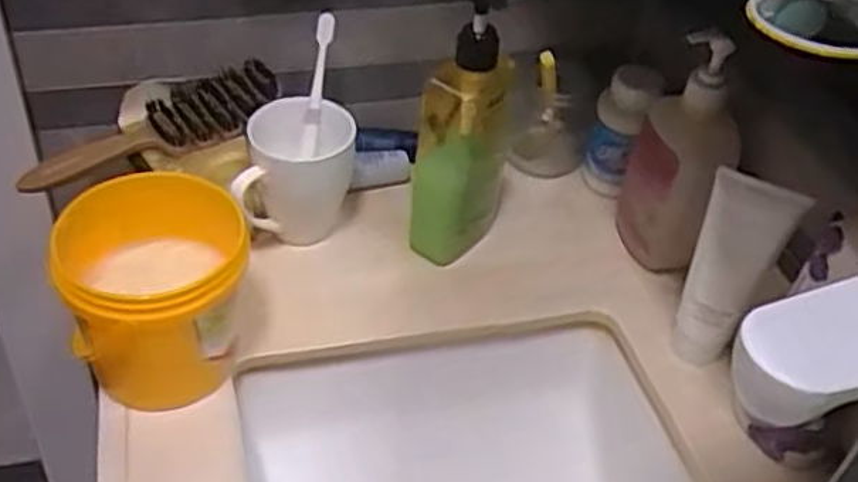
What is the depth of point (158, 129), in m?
0.66
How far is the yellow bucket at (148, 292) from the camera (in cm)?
59.4
